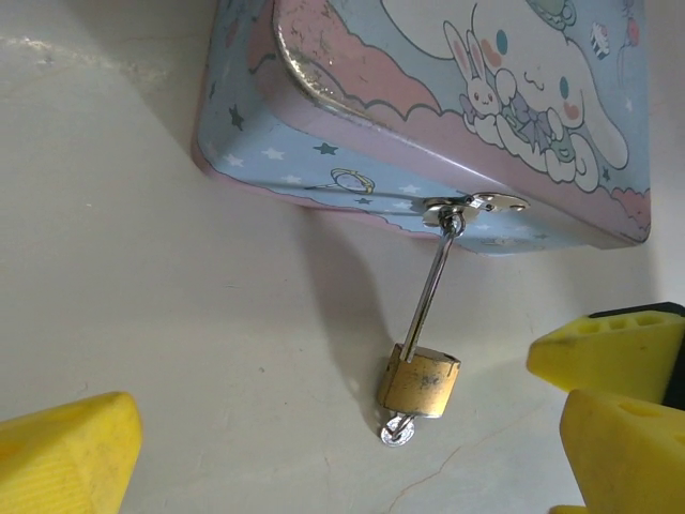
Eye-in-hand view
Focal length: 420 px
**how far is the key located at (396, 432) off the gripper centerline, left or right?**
Estimate: 21 mm to the right.

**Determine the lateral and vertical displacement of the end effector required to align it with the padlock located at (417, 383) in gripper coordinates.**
In gripper coordinates, pointing the fingers straight at the padlock located at (417, 383) calls for a shift of 28 mm to the right and 48 mm down.

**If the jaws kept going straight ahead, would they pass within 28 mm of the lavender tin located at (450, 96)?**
no

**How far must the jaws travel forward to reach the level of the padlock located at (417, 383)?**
Close to 61 mm.

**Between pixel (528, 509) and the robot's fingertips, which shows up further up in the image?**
In the image, the robot's fingertips appear further up.

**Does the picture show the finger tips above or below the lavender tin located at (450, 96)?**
The finger tips appear below the lavender tin located at (450, 96) in the picture.

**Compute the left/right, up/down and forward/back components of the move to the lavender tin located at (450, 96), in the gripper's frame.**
Go 27 mm to the right, 62 mm up and 52 mm forward.

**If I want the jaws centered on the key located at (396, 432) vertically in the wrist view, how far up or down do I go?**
Just 74 mm down.

